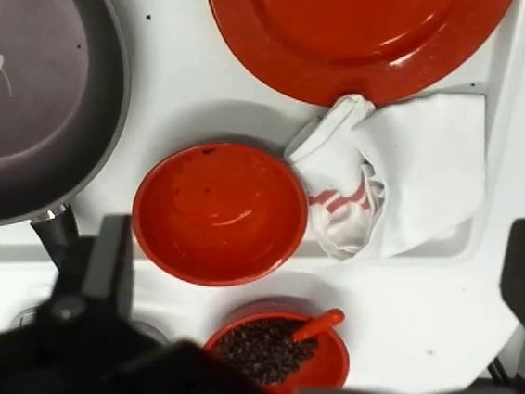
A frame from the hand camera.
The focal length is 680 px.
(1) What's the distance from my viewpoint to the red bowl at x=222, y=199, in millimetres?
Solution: Roughly 685mm.
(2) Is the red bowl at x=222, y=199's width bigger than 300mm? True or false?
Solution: False.
